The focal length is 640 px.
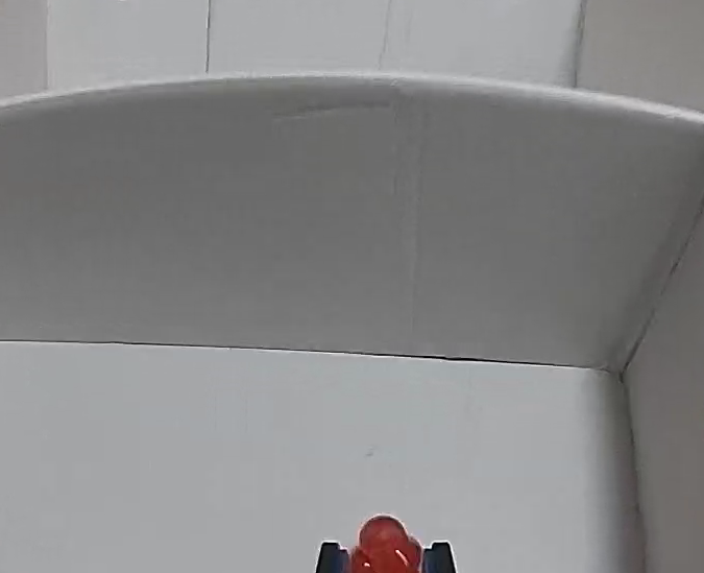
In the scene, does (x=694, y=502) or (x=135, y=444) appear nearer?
(x=694, y=502)

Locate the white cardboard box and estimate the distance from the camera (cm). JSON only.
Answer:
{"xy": [270, 198], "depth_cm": 19.4}

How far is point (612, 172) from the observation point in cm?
17.0

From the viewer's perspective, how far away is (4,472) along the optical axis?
222 millimetres

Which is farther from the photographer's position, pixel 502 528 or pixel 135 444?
pixel 135 444

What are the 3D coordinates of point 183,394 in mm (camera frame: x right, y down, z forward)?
(-66, 40, 241)

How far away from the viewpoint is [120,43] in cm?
38.3

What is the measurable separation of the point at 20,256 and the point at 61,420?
0.068 m

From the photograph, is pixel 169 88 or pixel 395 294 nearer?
pixel 169 88

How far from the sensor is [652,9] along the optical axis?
23.1 cm

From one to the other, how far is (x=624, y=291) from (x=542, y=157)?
64 mm

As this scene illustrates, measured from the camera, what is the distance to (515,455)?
0.217m

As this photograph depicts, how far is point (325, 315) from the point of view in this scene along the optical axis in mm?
233

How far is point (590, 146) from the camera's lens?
0.166 meters

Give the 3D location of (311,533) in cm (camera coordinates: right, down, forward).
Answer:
(-1.4, 8.1, 20.2)

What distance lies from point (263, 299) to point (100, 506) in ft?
0.316

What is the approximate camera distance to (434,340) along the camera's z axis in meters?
0.237

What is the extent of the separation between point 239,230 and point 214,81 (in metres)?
0.054
